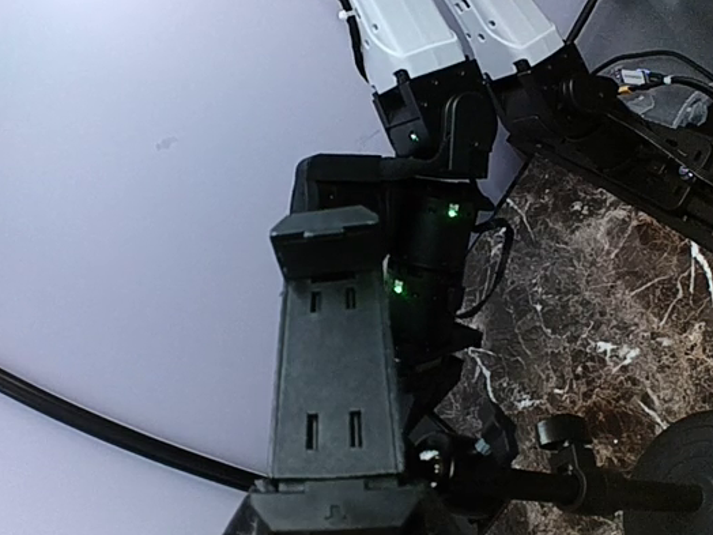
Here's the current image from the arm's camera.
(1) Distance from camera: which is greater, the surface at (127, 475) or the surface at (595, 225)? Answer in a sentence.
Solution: The more distant is the surface at (127, 475).
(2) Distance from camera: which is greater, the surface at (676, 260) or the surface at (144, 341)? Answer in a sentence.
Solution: The more distant is the surface at (144, 341).
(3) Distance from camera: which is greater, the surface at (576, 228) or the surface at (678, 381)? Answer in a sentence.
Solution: The more distant is the surface at (576, 228).
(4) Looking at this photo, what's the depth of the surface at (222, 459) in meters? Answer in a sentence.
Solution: The surface at (222, 459) sits about 0.786 m away.
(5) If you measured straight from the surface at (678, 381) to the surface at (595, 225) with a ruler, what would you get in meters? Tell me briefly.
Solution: Around 0.179 m, point to point.
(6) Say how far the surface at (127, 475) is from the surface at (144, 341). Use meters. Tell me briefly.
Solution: About 0.249 m, straight-line.
